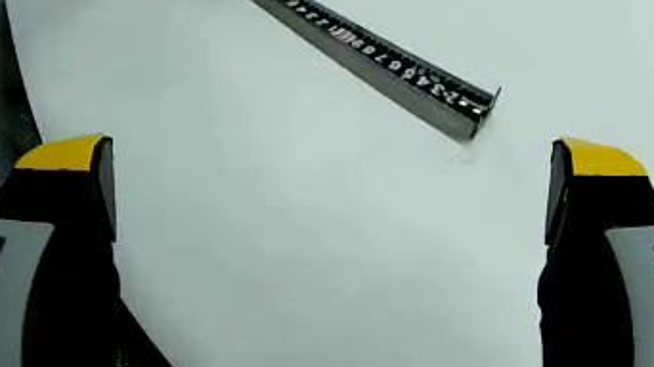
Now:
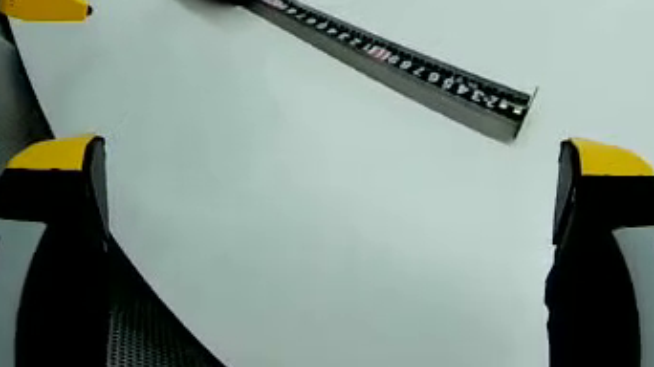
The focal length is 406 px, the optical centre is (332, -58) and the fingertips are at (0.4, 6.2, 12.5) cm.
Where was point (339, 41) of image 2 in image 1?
[307, 20]
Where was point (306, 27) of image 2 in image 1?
[278, 4]
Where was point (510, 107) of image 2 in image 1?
[469, 105]
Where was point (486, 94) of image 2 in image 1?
[447, 89]
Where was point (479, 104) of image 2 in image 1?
[437, 98]
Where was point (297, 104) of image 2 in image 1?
[264, 82]
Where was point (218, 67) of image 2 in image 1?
[192, 38]
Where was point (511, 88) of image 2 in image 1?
[473, 86]
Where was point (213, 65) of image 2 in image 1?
[187, 36]
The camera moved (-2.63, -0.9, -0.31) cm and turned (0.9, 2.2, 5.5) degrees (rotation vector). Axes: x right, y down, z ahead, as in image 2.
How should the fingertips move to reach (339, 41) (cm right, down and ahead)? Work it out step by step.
Same point in image 1: (307, 20)
Lens distortion: small
With the camera's turn undone = (307, 20) rotated by (-0.9, -2.2, -5.5) degrees = (299, 30)
Parallax in x = 299 - 339 = -40 px
Pixels from centre = 299 - 332 = -33 px
Depth = (focal length * move right - pixels from centre * move ahead) / parallax = (406 * (-2.63) - (-33) * (-0.31)) / (-40) = (-1067.78 - 10.23) / (-40) = -1078.01 / (-40) = 27.0 cm
Right of the camera = (x - centre x) * depth / focal length = (339 - 332) * 27.0 / 406 = 0.5 cm
Down from the camera = (y - centre y) * depth / focal length = (41 - (-58)) * 27.0 / 406 = 6.6 cm
Offset = (right, down, depth) - fingertips = (0.5, 6.6, 27.0) - (0.4, 6.2, 12.5) = (0.1, 0.4, 14.5) cm
If I closed now, would that point be between the fingertips? no
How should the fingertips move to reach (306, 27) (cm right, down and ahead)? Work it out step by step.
Same point in image 1: (278, 4)
Lens distortion: small
With the camera's turn undone = (278, 4) rotated by (-0.9, -2.2, -5.5) degrees = (268, 17)
Parallax in x = 268 - 306 = -38 px
Pixels from centre = 268 - 332 = -64 px
Depth = (focal length * move right - pixels from centre * move ahead) / parallax = (406 * (-2.63) - (-64) * (-0.31)) / (-38) = (-1067.78 - 19.84) / (-38) = -1087.62 / (-38) = 28.6 cm
Right of the camera = (x - centre x) * depth / focal length = (306 - 332) * 28.6 / 406 = -1.8 cm
Down from the camera = (y - centre y) * depth / focal length = (27 - (-58)) * 28.6 / 406 = 6.0 cm
Offset = (right, down, depth) - fingertips = (-1.8, 6.0, 28.6) - (0.4, 6.2, 12.5) = (-2.2, -0.2, 16.1) cm
If I closed now, would that point be between the fingertips? no
